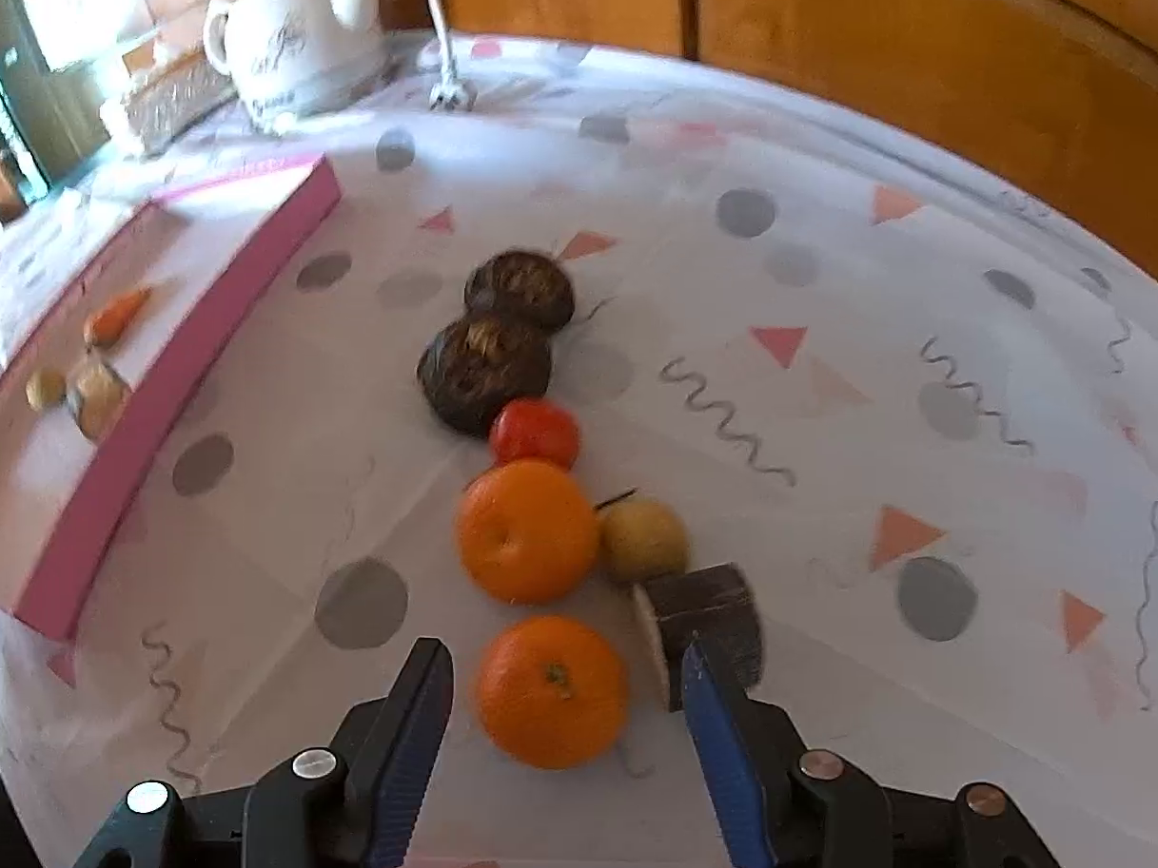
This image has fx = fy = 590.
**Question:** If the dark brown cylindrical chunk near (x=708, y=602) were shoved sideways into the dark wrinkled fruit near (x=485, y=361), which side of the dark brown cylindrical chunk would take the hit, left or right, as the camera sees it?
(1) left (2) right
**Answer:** 1

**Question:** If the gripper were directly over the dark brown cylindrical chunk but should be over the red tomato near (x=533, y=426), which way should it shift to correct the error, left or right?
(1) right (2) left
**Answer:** 2

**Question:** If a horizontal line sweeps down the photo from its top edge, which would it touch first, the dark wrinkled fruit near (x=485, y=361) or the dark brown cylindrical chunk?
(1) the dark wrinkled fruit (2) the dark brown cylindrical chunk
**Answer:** 1

